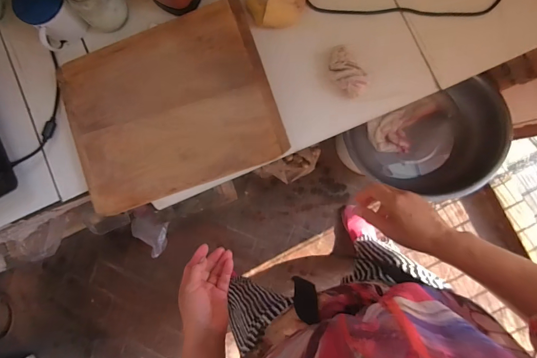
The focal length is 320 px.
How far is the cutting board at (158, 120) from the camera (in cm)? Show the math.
Endpoints: (73, 140), (265, 74)
True size ≈ 36.9 cm
Apparent size = √((265 - 73)² + (140 - 74)²) = 203 px
Distance = focal length · true size / apparent size = 320 · 36.9 / 203 = 58.2 cm
